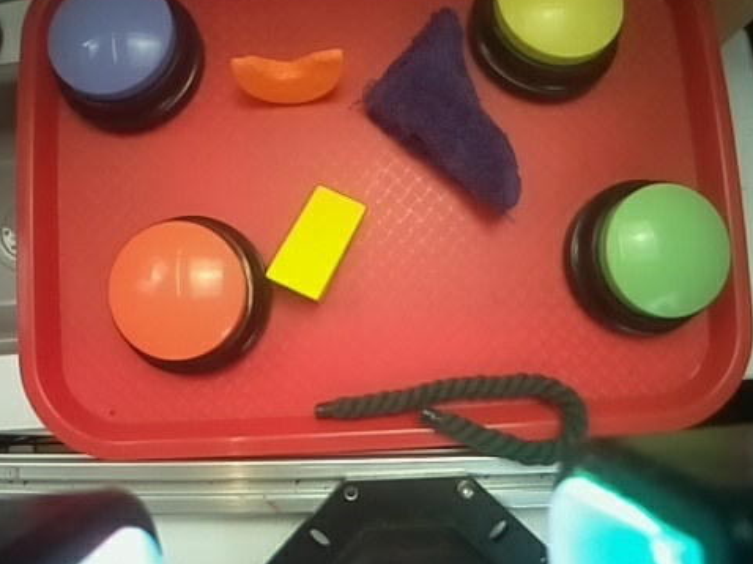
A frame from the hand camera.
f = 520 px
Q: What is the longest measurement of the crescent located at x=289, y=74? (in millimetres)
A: 57 millimetres
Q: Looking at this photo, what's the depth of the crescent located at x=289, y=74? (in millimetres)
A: 279 millimetres
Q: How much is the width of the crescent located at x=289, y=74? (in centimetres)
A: 2.3 centimetres
